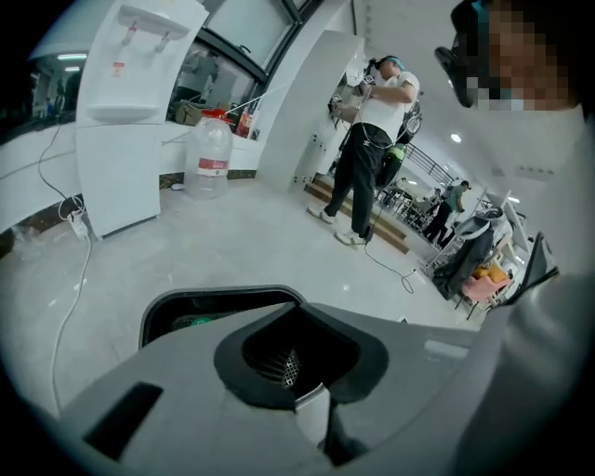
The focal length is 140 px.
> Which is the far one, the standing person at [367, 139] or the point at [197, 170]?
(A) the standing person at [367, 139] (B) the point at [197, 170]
(A) the standing person at [367, 139]
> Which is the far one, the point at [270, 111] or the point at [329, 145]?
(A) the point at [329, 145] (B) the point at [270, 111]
(A) the point at [329, 145]
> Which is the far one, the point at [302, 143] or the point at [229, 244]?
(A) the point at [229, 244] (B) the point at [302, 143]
(B) the point at [302, 143]
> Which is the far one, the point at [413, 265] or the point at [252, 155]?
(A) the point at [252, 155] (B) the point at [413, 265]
(B) the point at [413, 265]
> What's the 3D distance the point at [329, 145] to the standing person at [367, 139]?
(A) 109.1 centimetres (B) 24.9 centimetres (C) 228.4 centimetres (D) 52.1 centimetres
(A) 109.1 centimetres
